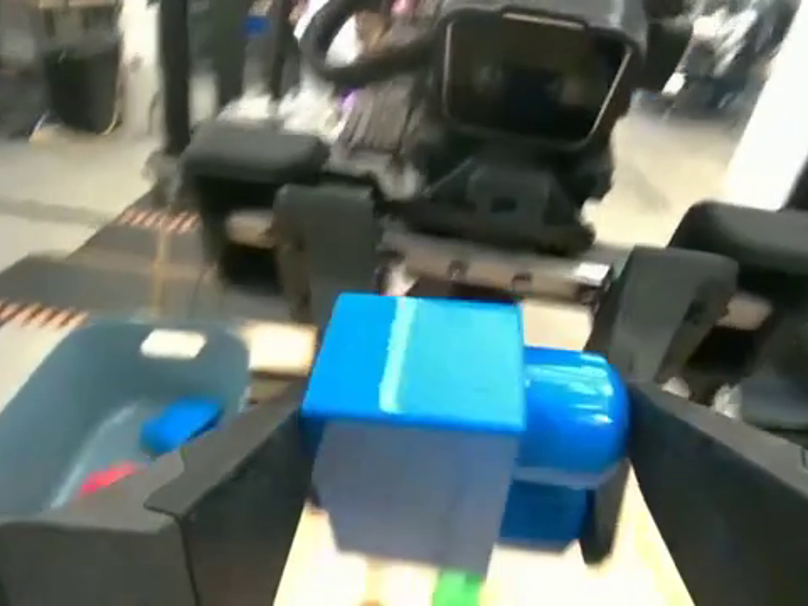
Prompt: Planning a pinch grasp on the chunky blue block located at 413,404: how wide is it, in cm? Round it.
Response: It's about 3 centimeters across.

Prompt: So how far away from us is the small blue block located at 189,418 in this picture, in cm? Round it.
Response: Its depth is about 59 centimeters.

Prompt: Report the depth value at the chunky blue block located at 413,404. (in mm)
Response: I'd say 88 millimeters.

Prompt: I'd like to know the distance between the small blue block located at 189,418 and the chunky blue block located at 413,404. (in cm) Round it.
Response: Roughly 58 centimeters.

